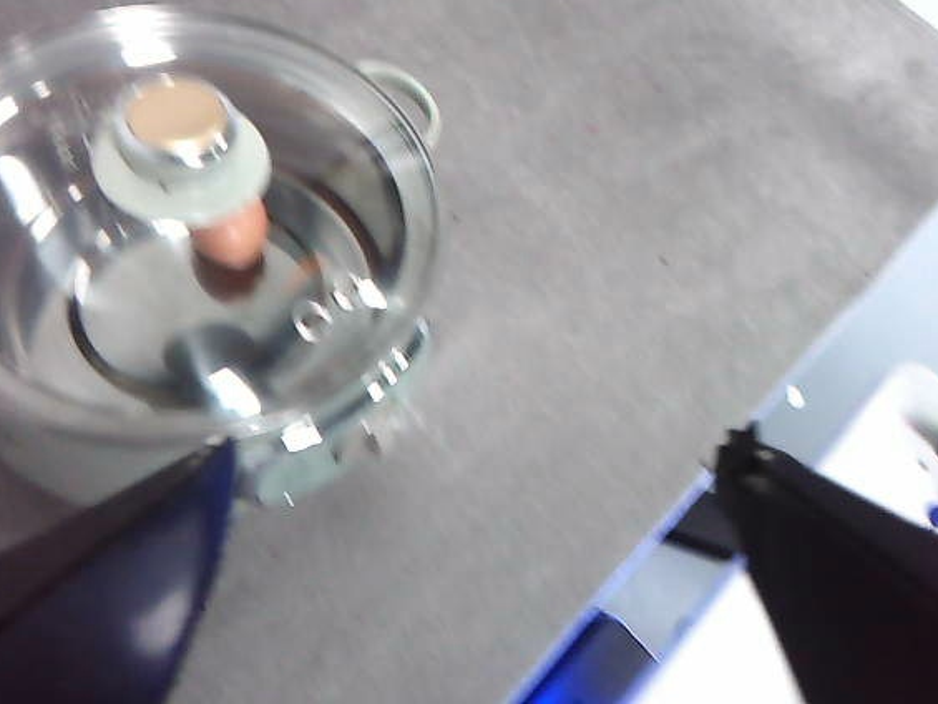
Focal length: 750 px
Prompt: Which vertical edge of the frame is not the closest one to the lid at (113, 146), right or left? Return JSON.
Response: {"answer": "right"}

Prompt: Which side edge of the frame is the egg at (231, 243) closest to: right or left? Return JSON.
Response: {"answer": "left"}

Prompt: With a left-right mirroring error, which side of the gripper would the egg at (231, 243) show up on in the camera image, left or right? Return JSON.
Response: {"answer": "right"}

